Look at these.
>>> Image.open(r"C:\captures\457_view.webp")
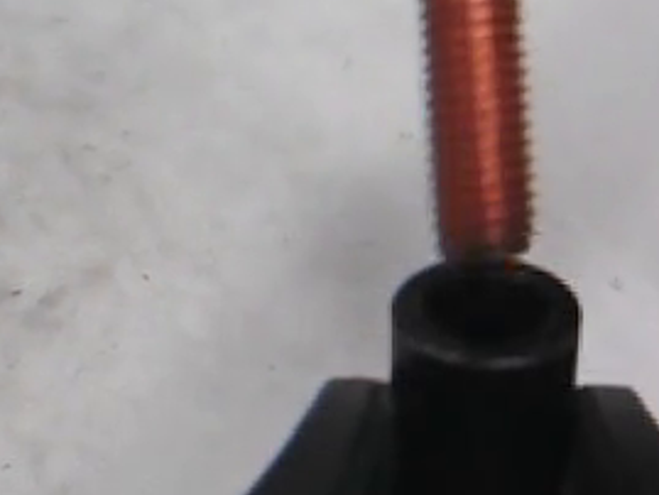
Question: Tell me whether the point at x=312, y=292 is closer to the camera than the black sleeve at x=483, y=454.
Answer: no

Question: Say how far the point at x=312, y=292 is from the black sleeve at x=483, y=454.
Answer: approximately 0.321 meters

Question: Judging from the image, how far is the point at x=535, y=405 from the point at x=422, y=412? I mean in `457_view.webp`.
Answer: approximately 0.010 meters

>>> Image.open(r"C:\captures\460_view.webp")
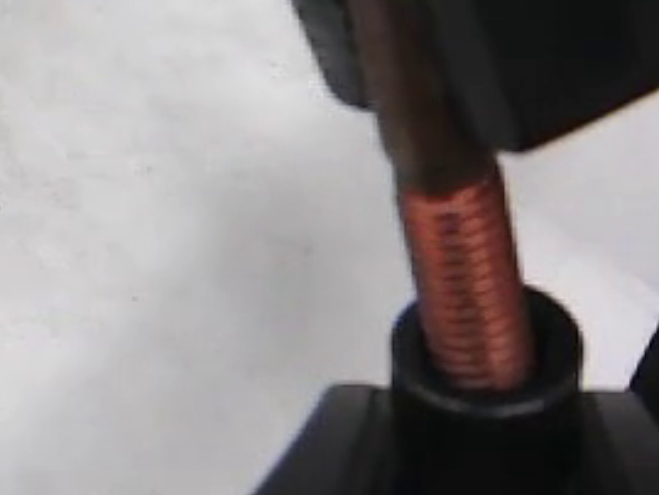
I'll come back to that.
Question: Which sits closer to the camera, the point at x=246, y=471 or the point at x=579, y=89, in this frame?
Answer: the point at x=579, y=89

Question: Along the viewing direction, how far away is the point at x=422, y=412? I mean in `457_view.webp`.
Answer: approximately 0.110 meters

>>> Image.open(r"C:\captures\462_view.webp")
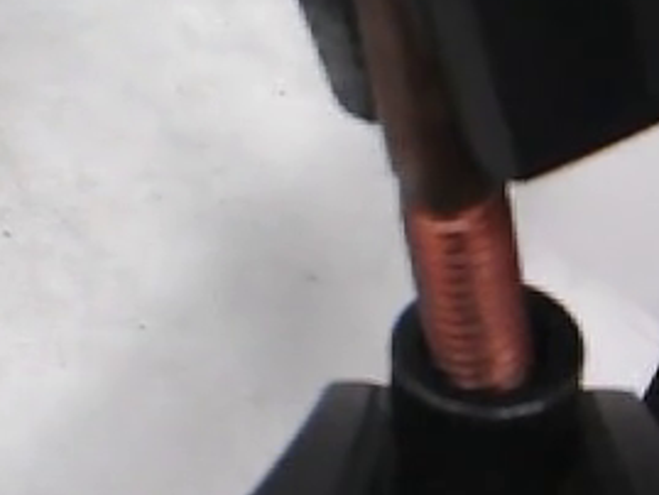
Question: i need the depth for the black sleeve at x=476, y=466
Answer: approximately 0.105 meters

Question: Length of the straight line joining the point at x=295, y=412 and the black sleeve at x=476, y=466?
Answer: approximately 0.299 meters

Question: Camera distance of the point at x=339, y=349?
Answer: approximately 0.421 meters

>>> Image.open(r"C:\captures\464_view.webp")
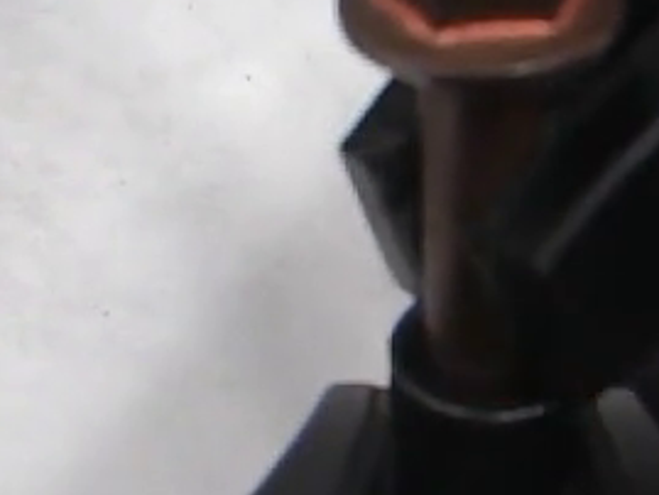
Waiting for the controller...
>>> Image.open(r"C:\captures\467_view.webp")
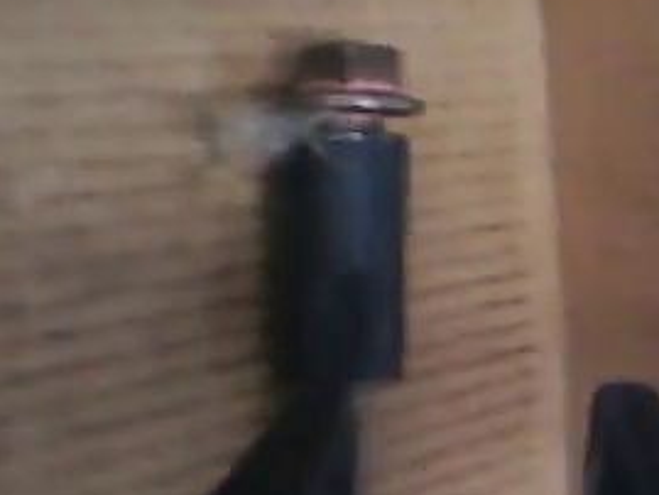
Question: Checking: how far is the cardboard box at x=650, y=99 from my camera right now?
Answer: approximately 0.178 meters

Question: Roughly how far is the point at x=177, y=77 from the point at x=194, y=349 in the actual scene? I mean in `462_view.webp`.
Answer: approximately 0.117 meters

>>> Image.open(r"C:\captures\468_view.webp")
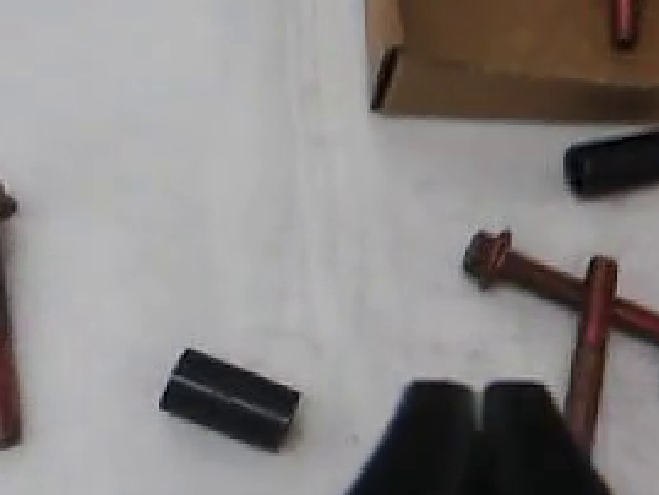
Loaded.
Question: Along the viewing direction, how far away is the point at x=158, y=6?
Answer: approximately 0.394 meters

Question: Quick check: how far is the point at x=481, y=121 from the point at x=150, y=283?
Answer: approximately 0.117 meters

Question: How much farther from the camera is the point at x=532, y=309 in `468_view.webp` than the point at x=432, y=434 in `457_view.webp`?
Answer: 0.255 meters

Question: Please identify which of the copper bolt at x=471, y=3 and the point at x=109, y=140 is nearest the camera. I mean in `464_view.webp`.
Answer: the copper bolt at x=471, y=3

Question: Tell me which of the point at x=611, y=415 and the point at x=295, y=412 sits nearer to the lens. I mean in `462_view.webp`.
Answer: the point at x=611, y=415

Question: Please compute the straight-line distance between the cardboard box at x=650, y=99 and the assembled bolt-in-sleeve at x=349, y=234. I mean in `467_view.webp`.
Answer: approximately 0.054 meters

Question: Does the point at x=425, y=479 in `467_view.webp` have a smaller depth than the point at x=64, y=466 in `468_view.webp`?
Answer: yes

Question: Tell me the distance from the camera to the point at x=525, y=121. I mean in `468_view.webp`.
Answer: approximately 0.388 meters

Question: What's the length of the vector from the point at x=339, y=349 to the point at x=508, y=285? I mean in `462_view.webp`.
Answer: approximately 0.321 meters

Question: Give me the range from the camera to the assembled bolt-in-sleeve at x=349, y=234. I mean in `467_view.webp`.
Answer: approximately 0.157 meters

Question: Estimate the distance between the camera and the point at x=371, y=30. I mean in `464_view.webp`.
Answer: approximately 0.080 meters

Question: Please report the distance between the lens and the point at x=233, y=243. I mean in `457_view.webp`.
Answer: approximately 0.430 meters

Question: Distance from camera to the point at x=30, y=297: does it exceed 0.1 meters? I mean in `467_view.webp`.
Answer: yes

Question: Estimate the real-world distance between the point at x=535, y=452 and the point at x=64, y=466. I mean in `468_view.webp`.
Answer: approximately 0.252 meters

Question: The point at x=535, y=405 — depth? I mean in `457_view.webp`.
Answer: approximately 0.107 meters

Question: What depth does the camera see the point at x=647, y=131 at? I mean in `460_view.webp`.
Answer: approximately 0.540 meters

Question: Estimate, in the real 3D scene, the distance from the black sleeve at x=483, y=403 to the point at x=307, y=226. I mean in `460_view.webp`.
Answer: approximately 0.337 meters

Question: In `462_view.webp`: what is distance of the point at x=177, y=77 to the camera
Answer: approximately 0.465 meters

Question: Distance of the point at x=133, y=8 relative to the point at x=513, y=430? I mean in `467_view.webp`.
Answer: approximately 0.089 meters

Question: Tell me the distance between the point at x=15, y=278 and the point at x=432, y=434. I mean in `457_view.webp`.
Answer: approximately 0.309 meters

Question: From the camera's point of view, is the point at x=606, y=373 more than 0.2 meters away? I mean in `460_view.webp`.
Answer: yes

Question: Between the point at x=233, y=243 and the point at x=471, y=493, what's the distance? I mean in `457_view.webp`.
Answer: approximately 0.324 meters

